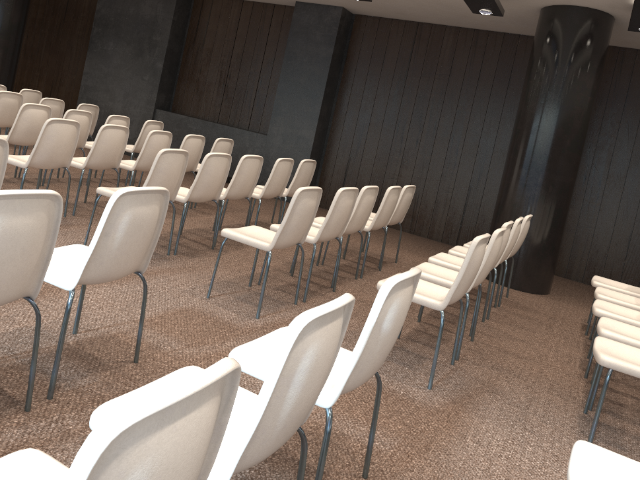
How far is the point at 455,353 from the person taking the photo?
3848mm

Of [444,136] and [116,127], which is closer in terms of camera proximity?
[116,127]

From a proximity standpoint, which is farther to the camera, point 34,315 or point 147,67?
point 147,67

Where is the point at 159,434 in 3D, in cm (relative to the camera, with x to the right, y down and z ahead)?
(-23, 28, 91)

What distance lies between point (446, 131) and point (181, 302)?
18.5 ft

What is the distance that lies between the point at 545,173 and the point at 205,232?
12.1 feet

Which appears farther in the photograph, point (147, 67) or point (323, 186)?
point (147, 67)

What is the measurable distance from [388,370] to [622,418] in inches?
56.4

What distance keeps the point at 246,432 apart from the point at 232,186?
4.17m

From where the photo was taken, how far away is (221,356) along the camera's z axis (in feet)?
10.6

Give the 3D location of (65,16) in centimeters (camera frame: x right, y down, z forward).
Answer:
(-528, -459, 1148)

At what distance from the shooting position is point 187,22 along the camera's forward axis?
33.5ft

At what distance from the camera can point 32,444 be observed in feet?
7.22

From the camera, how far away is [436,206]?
855 cm

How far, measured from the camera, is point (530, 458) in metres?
2.91

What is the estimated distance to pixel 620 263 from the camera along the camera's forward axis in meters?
7.60

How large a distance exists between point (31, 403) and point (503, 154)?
7028mm

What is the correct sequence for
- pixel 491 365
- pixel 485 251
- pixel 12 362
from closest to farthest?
pixel 12 362, pixel 485 251, pixel 491 365

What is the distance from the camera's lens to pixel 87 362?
2847mm

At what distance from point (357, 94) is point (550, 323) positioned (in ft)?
15.9

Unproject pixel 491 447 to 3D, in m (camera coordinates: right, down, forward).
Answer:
(0.81, 0.97, 2.93)

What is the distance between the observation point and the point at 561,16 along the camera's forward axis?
5.98m

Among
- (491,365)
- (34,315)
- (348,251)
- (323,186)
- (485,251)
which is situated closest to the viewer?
(34,315)
